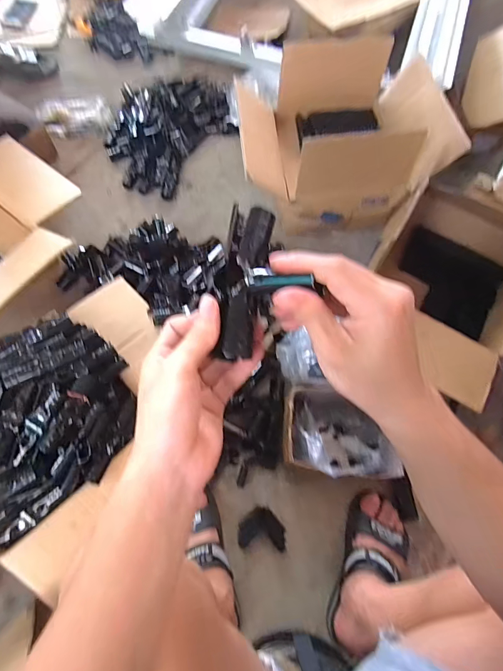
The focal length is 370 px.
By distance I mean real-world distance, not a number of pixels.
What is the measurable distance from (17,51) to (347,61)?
1046 mm

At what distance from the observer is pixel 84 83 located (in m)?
1.121

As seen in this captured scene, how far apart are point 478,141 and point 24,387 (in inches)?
53.85

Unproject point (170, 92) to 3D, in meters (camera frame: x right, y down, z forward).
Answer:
(-0.241, -0.710, 1.041)

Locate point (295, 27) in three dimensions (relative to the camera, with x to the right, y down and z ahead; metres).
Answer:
(0.156, -1.144, 1.357)

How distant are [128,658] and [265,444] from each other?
0.527 m

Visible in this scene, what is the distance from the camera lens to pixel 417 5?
107.8 cm

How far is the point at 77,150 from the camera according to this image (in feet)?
3.359

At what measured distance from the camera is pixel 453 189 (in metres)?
1.248

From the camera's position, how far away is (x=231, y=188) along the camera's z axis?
40.14 inches

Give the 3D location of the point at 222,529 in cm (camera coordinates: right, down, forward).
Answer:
(-5.9, 36.4, 70.4)

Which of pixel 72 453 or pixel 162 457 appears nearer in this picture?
pixel 162 457

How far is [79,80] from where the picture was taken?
3.705 feet

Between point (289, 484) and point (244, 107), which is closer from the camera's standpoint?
point (289, 484)

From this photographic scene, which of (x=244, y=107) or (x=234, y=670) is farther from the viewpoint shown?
(x=244, y=107)

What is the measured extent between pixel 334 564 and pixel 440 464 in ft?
1.735

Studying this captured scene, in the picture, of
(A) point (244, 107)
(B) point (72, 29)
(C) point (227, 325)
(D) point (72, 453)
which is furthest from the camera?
(B) point (72, 29)

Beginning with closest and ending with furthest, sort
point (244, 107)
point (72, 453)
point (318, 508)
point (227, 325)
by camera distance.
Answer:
point (227, 325) → point (72, 453) → point (318, 508) → point (244, 107)

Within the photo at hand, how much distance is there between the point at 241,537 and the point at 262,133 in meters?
0.872

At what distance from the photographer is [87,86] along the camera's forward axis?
1.115 metres

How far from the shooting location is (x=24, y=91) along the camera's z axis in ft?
3.546

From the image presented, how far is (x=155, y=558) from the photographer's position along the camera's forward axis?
9.47 inches

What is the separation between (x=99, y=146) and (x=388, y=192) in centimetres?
81.2
